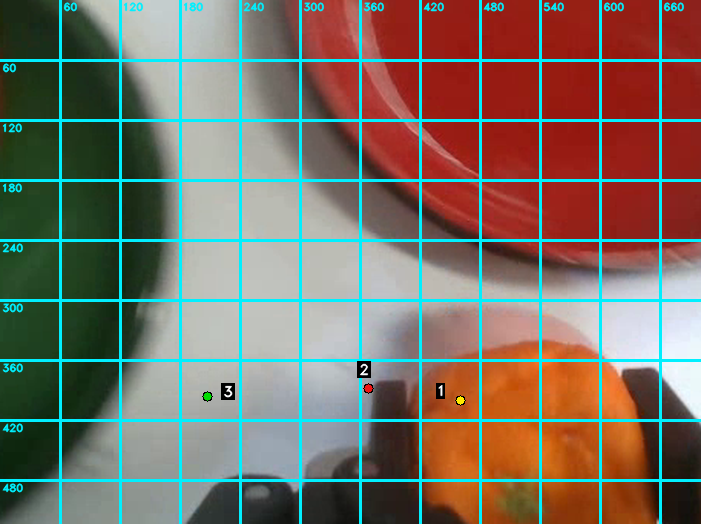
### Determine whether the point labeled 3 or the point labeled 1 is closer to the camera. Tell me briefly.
The point labeled 1 sits closer.

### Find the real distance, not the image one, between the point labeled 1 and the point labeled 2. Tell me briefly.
Close to 17cm.

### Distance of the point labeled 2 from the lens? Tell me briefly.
Depth: 33cm.

